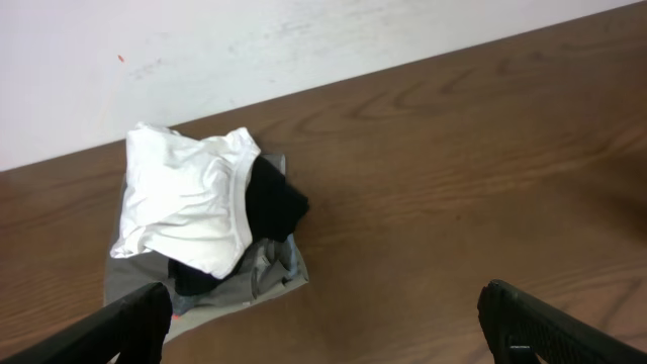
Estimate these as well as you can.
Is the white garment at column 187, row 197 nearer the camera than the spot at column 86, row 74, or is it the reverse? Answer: white garment at column 187, row 197
